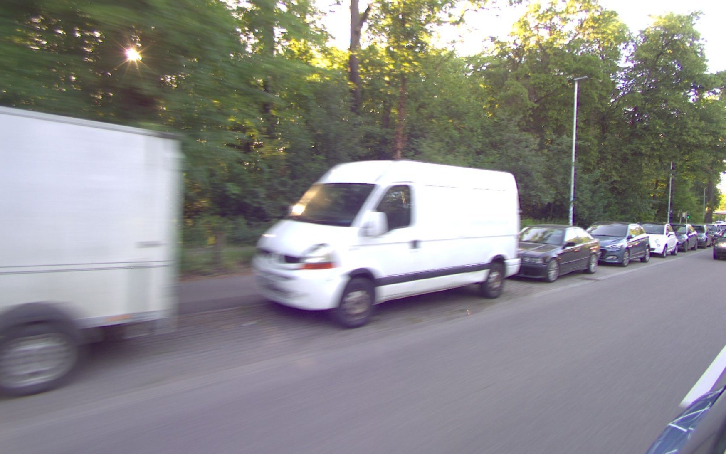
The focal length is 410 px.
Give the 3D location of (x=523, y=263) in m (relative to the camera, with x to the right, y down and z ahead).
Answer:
(3.90, 0.86, 10.21)

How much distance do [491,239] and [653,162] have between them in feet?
94.5

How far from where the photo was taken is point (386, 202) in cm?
613

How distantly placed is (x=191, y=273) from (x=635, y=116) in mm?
33969

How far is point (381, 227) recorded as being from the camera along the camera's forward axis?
6110mm

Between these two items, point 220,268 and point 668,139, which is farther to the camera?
point 668,139

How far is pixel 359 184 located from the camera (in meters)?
6.26

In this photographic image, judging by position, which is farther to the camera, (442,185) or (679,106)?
(679,106)

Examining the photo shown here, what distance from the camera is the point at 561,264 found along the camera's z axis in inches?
417

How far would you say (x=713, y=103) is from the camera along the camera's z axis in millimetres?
31191

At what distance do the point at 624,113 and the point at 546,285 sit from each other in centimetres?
3423

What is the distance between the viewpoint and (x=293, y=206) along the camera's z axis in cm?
721

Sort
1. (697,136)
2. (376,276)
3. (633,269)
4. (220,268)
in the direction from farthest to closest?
(697,136) → (633,269) → (220,268) → (376,276)

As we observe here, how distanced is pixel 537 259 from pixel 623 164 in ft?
99.7

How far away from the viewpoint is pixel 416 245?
6521 mm

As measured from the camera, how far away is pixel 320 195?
667 centimetres

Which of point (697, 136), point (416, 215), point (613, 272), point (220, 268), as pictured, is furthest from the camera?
point (697, 136)

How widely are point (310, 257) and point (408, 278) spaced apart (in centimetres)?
164

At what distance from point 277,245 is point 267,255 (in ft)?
0.80

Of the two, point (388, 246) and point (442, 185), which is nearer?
point (388, 246)

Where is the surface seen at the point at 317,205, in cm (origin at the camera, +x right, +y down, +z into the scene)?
(-73, -33, 655)

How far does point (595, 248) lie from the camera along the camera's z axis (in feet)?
39.1

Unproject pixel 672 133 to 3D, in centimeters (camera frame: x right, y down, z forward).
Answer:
(2136, -621, 2907)
